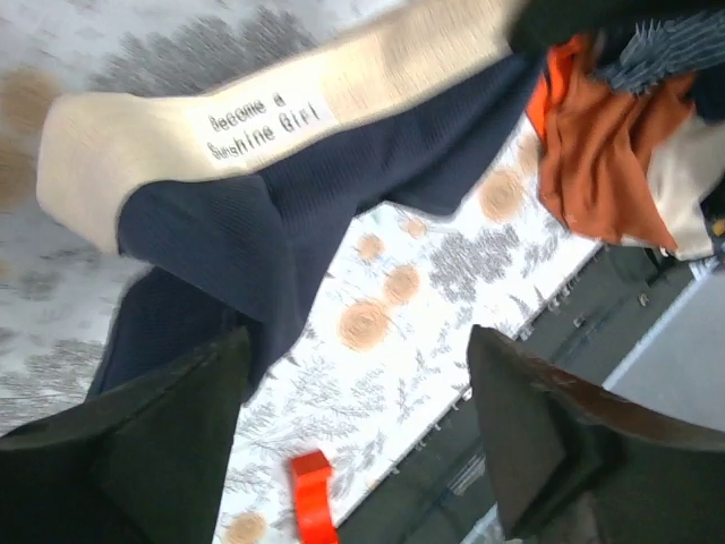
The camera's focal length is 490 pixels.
Operator: I need the width of the label located at x=267, y=121.
A: 2.4 cm
B: 5.2 cm
Robot: A
Operator: What does the label located at x=267, y=121 measure lengthwise?
A: 5.3 cm
B: 2.5 cm
Robot: A
Operator: Which is closest to the camera between the navy cloth located at x=237, y=237 and the label located at x=267, y=121?
A: the label
B: the navy cloth
Robot: B
Operator: Could you tell me how far apart the tan waistband located at x=220, y=141 and the navy cloth located at x=237, y=237 really are?
A: 3.0 cm
B: 16.8 cm
C: 5.4 cm
D: 9.5 cm
Robot: C
Operator: The tan waistband located at x=220, y=141 is how far from the camera?
A: 19.3 cm
B: 77.7 cm
C: 38.7 cm
Robot: A
